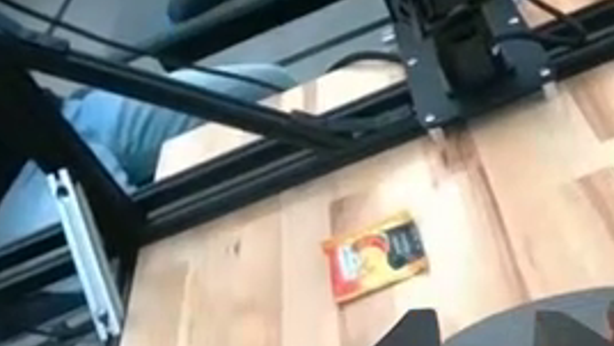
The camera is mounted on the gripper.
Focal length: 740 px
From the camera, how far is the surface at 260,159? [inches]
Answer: 29.0 inches
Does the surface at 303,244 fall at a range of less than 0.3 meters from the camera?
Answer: no
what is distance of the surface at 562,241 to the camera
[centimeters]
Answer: 50.2 centimeters
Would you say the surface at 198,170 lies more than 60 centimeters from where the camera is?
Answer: yes
